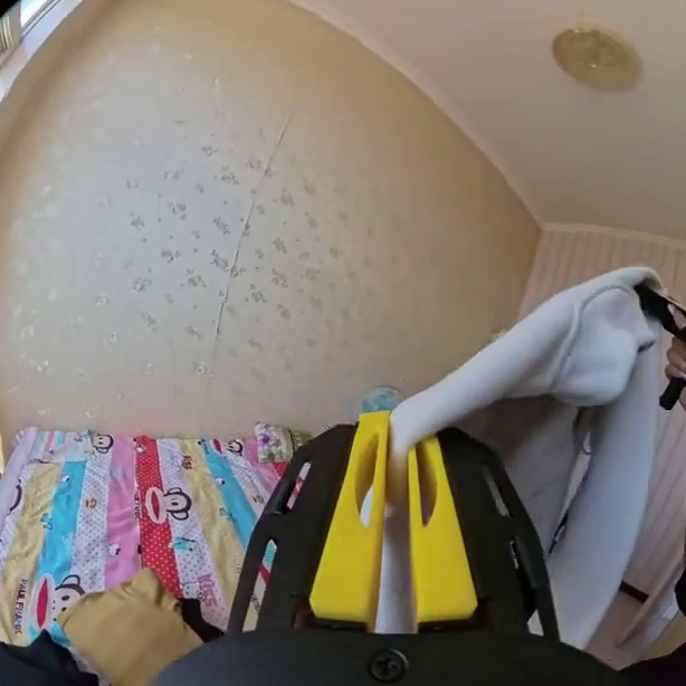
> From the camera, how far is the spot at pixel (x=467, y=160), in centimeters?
213.2 cm
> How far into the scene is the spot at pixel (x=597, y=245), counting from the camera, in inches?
93.6 in
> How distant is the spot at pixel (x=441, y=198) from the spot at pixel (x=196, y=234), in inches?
63.0 in
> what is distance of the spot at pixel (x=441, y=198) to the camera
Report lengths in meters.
2.106 m
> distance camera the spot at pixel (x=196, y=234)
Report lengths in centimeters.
144.1 cm
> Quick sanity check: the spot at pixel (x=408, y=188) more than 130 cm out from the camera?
Yes
